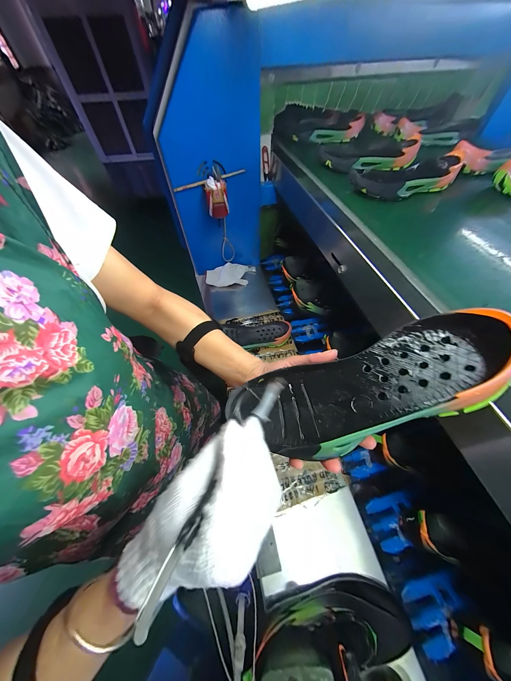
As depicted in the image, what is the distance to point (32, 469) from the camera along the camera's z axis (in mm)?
142

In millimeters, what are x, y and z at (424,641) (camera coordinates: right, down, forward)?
(313, 558, 401)

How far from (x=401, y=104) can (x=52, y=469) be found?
3.779 ft

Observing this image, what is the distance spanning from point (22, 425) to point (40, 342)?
0.054 meters

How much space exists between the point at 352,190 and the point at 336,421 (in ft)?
1.737

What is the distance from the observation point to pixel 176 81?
0.565 meters

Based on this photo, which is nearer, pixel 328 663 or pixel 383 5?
pixel 328 663

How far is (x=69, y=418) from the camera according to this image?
0.160m

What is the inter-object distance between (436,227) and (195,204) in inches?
28.87

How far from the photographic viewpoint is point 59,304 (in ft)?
0.552

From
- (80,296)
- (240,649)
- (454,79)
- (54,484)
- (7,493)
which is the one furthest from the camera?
(454,79)

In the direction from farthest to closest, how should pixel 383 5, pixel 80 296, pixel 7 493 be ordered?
pixel 383 5, pixel 80 296, pixel 7 493

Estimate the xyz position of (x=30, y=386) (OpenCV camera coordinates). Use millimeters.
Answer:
(-146, 30, 141)

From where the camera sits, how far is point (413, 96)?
0.658 meters

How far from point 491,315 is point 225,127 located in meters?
0.812

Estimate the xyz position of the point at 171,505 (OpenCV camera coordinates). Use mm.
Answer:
(-66, 129, 169)

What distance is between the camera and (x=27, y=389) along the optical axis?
0.141 metres

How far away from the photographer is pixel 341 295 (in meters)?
0.710

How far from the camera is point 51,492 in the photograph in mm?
150

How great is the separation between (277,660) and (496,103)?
4.809 ft

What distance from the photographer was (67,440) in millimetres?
160

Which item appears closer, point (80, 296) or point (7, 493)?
point (7, 493)

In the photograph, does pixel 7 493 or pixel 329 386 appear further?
pixel 329 386
